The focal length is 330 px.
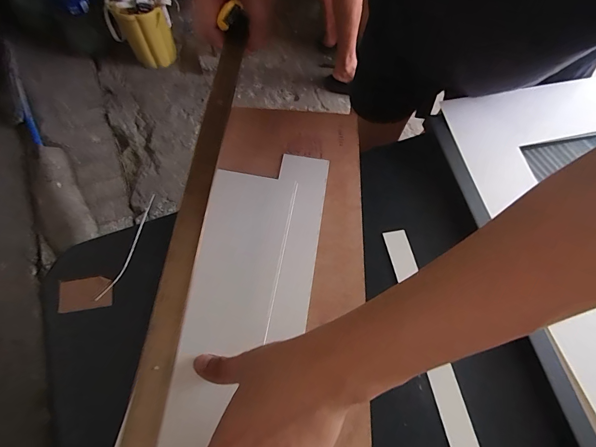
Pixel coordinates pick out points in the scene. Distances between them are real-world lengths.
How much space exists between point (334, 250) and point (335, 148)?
0.130m

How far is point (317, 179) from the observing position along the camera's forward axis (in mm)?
371

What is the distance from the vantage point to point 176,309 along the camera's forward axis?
0.248 meters

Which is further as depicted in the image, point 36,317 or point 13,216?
point 13,216

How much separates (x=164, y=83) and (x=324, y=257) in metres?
1.386

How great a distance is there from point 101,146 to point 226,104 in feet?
3.919

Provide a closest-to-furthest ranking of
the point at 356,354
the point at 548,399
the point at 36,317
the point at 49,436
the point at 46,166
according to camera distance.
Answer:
the point at 356,354 < the point at 548,399 < the point at 49,436 < the point at 36,317 < the point at 46,166

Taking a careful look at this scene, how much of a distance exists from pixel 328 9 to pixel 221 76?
1256 mm

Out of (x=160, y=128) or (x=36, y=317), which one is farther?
(x=160, y=128)

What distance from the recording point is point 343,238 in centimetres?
35.0

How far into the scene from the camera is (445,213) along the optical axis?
366mm

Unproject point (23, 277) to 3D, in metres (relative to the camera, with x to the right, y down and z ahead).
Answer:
(-0.884, 0.175, 1.056)

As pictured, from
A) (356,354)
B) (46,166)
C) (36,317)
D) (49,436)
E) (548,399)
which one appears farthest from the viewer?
(46,166)

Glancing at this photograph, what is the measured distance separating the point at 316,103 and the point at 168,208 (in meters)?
0.747

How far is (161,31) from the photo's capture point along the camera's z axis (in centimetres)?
130.1

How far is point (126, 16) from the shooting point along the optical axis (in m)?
1.241

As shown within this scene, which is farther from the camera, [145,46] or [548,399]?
[145,46]

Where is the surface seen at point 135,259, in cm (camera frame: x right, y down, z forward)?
(-16.8, 3.7, 33.9)

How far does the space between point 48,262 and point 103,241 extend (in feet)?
3.154

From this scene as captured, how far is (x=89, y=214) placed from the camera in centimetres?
115.5

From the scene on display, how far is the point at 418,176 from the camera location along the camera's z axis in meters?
0.388

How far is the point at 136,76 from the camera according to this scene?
143.3 cm

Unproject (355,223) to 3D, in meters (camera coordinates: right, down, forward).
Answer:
(0.063, 0.000, 0.359)
